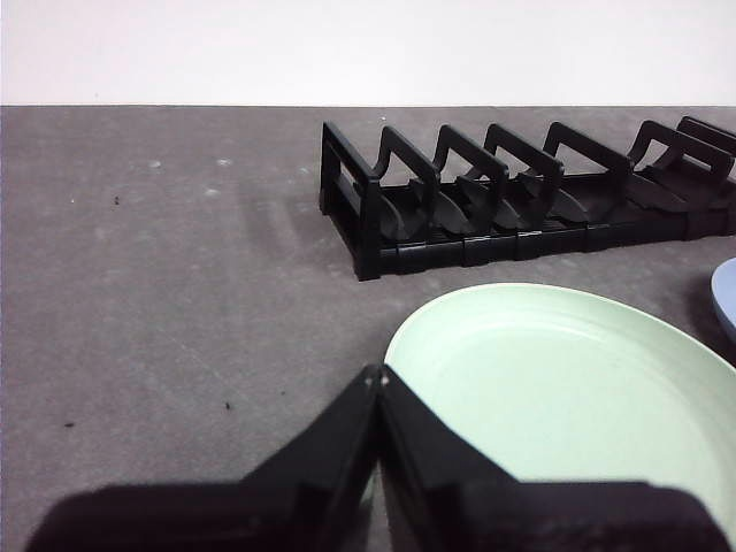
### The gripper should steer clear of the green plate located at (564, 397). Does that mean moving down or up in the image?
1) down
2) up
2) up

### Moving the green plate located at (564, 397) so it sits at the rack located at (529, 190): farther from the camera, or closer to the camera?
1) closer
2) farther
2) farther

### Would moving the gripper to the right take it toward the green plate located at (564, 397)?
1) No
2) Yes
2) Yes

### Which way, up or down in the image, would the green plate located at (564, 397) have to slide to end up at the rack located at (529, 190)?
1) down
2) up
2) up

### Looking at this photo, which direction (right or left) should the gripper shift to avoid the rack located at (529, 190)?
1) right
2) left
2) left

